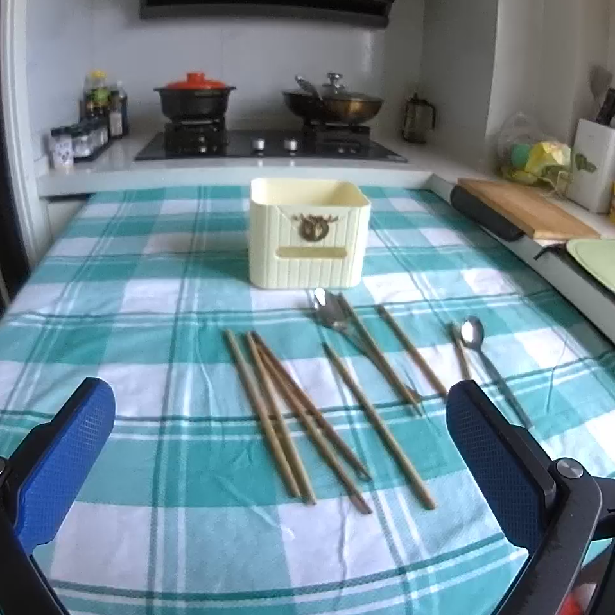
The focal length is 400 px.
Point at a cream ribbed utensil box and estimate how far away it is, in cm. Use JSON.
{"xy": [307, 228], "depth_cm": 52.0}
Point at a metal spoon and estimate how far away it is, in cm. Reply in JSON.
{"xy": [472, 332], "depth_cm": 46.0}
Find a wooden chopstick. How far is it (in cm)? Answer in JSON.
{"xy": [397, 451], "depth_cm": 32.1}
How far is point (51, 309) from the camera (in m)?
0.487
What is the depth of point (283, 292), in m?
0.559
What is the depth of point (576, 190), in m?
0.895
